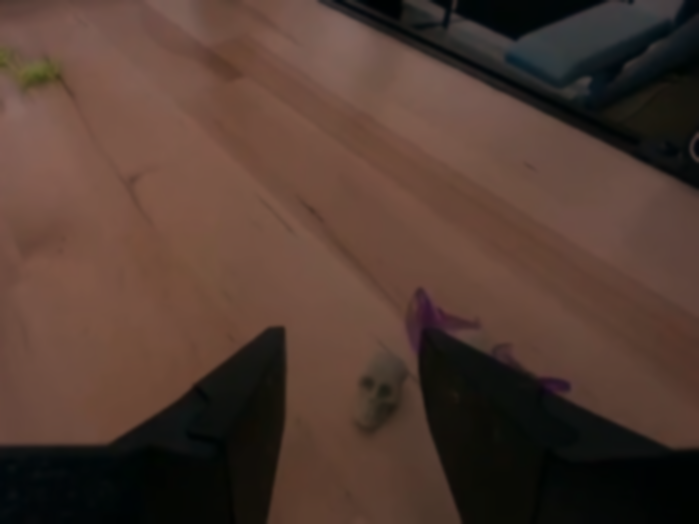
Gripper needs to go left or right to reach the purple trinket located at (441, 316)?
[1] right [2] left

1

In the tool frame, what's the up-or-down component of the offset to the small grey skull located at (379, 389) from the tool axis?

1.8 centimeters down

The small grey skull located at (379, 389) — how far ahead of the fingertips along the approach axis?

0.9 centimeters

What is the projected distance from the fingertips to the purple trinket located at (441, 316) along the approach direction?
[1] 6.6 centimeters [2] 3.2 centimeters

2

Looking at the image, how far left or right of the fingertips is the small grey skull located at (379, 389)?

0.8 centimeters right

